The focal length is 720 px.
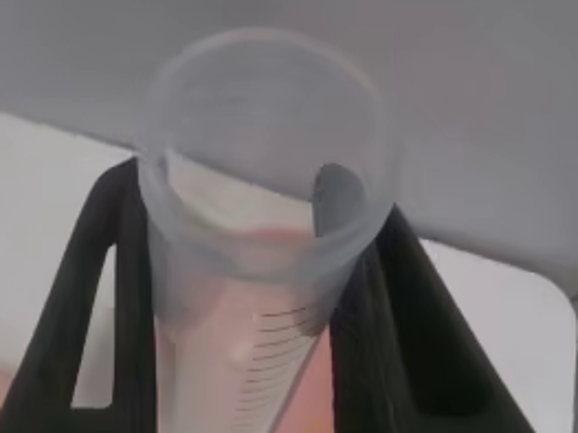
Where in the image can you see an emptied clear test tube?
(253, 234)

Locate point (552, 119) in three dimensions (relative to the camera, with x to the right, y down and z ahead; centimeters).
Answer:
(12.0, -4.5, 35.3)

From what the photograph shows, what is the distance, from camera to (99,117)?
0.424m

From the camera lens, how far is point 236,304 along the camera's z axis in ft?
0.340

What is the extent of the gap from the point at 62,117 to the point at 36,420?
38.2 centimetres

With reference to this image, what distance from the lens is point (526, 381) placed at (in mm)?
437

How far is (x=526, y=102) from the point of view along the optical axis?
0.345 m

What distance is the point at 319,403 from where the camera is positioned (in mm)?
387

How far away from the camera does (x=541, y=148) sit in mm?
372

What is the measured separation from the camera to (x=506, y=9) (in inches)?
11.78

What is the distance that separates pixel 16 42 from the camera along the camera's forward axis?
37.6cm

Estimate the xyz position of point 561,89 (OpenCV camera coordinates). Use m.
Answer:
(0.117, -0.056, 0.332)

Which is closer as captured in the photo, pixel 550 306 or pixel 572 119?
pixel 572 119

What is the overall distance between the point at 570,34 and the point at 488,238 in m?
0.173

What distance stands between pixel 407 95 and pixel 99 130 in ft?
0.632

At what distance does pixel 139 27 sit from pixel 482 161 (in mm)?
189
